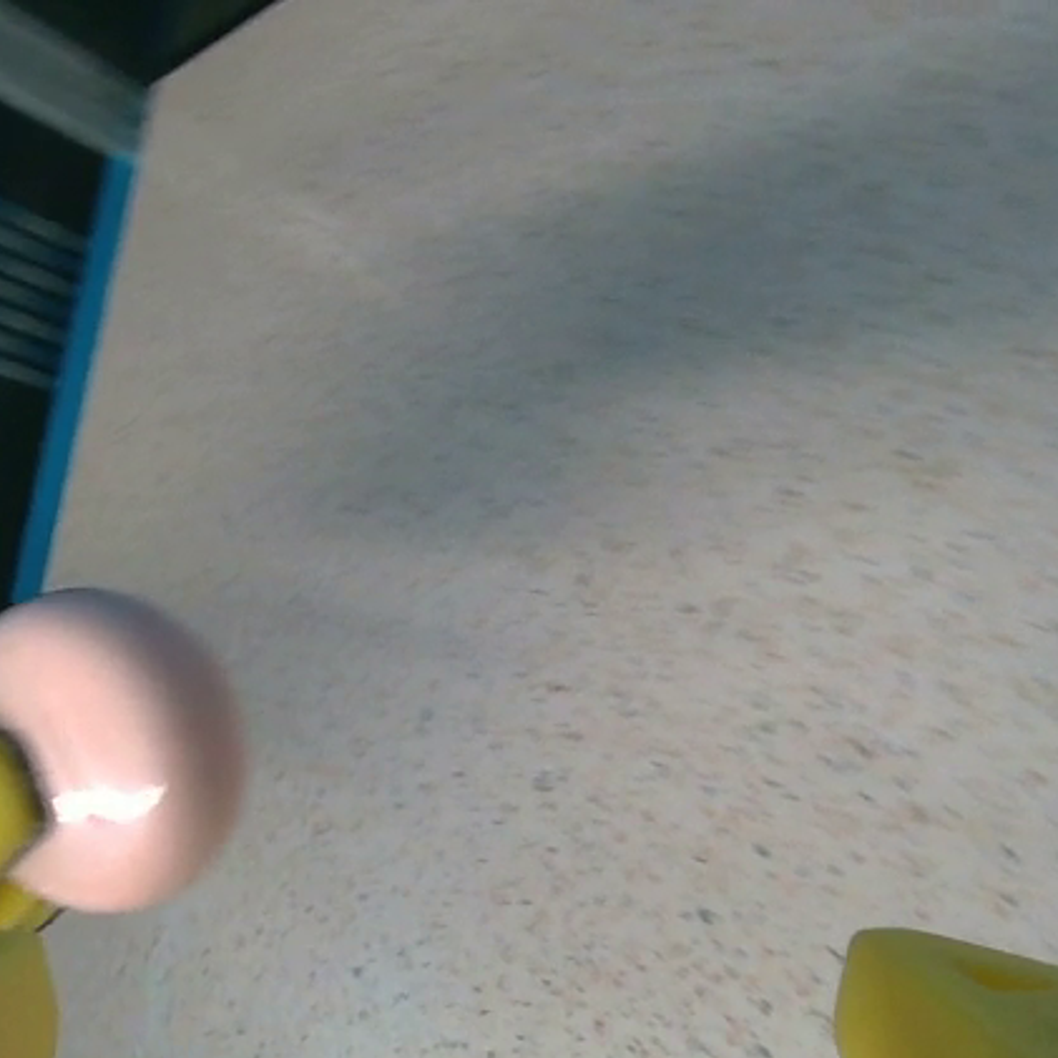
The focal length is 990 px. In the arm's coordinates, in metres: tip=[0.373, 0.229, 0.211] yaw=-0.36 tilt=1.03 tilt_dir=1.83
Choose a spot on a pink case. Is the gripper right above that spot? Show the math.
Pink case: pixel (99, 742)
Spot straight below the gripper: (1033, 944)
Offset right in the image ≈ -0.057 m
Offset up in the image ≈ 0.029 m
Image right, in the arm's axes = (cos(yaw), sin(yaw)) = (cos(-0.36), sin(-0.36)) = (0.936, -0.352)
Image up, in the arm's axes = (-sin(yaw), cos(yaw)) = (0.352, 0.936)
Move = offset right × image right + offset up × image up = -0.057 × (0.936, -0.352) + 0.029 × (0.352, 0.936) = (-0.043, 0.047) m
Goal = tip + move = (0.373, 0.229) + (-0.043, 0.047) = (0.330, 0.276) m
Length of the move = √((-0.043)² + 0.047²) = 0.064 m
Lined up (within 0.02 m)? 0.064 ≥ 0.02, so no
